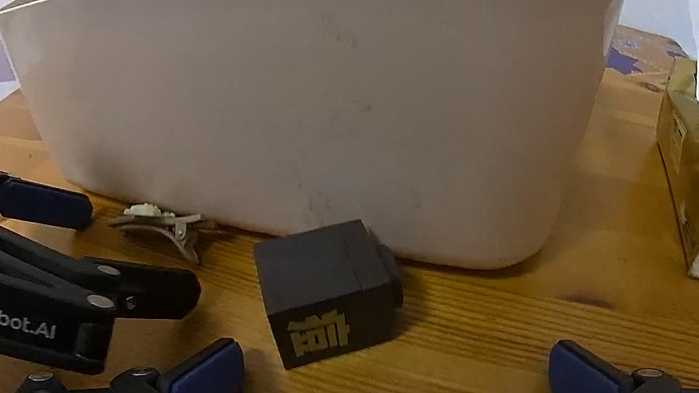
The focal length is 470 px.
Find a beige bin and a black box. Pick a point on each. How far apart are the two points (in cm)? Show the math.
Beige bin: pixel (403, 76), depth ≈ 12.1 cm
Black box: pixel (331, 284), depth ≈ 14.1 cm
Gap across the image ≈ 6.2 cm
Depth gap = 14.1 − 12.1 = 2.0 cm
Straight-line distance = √(gap across the image² + depth gap²) = √(6.2² + 2.0²) = 6.5 cm
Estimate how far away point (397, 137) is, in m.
0.14
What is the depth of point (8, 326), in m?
0.08
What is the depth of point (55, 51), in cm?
13.9
